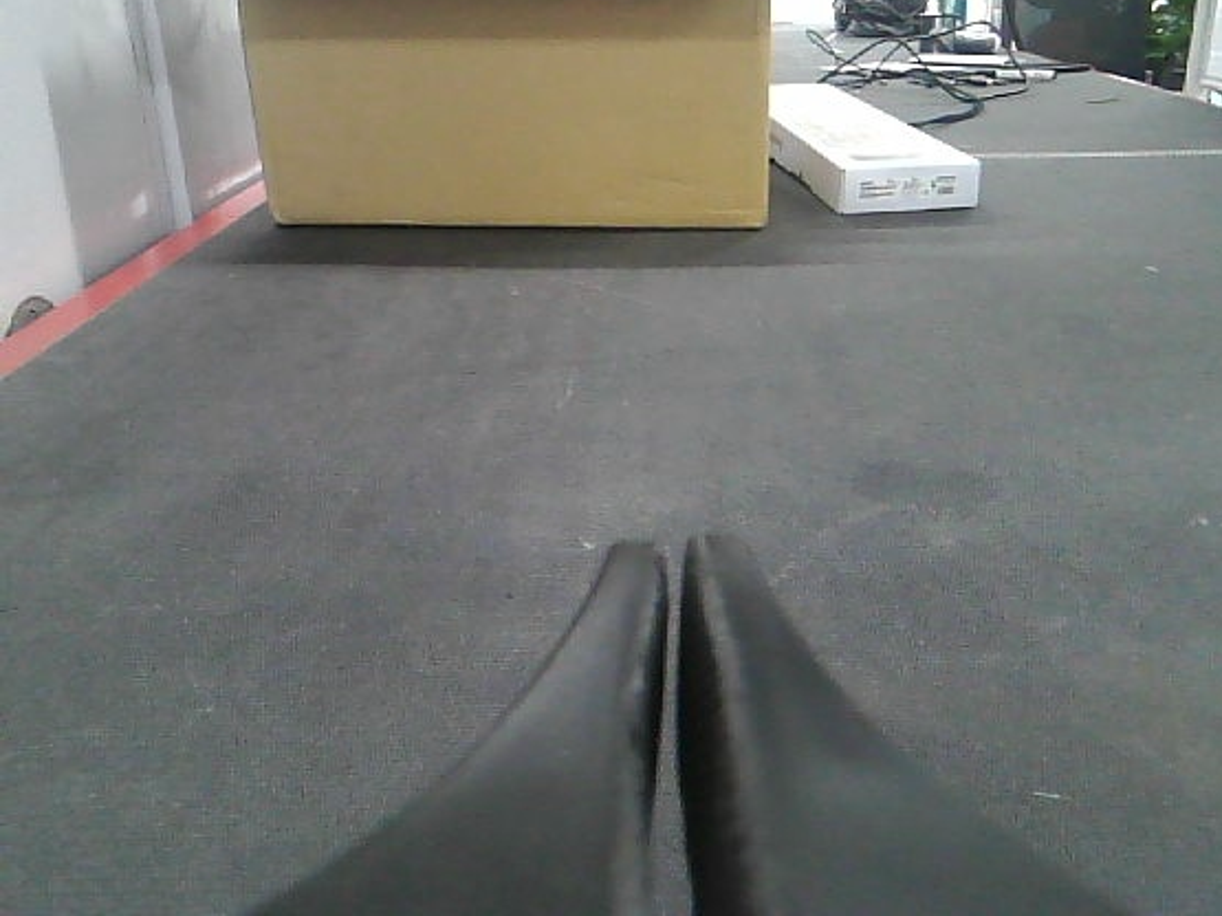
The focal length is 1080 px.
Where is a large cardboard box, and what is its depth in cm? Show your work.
Pixel: (443, 80)
Edge pixels: (252, 83), (767, 83)
Size in the image = 767 - 252 = 515 px
Real size ≈ 43.9 cm
Distance = focal length · real size / size in the image = 1080 · 43.9 / 515 = 92.1 cm
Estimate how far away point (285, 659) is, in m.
0.401
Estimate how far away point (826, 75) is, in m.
2.036
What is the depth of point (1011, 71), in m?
2.003
